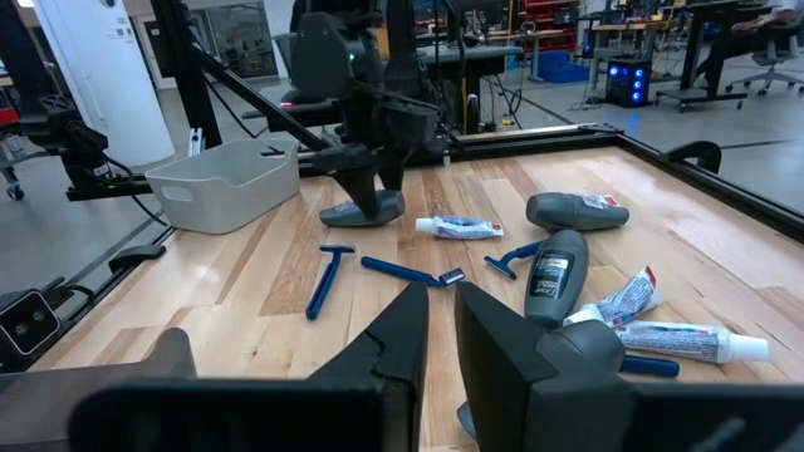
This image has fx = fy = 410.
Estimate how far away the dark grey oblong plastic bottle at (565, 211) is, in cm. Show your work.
Actual span: about 11.7 cm
Edge pixels: (526, 211), (628, 211)
Span in the image = 628 - 526 = 102 px
Distance = focal length * actual span / span in the image = 410 * 11.7 / 102 = 47.0 cm
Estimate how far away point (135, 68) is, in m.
4.091
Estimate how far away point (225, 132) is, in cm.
76.0
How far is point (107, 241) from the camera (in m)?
2.776
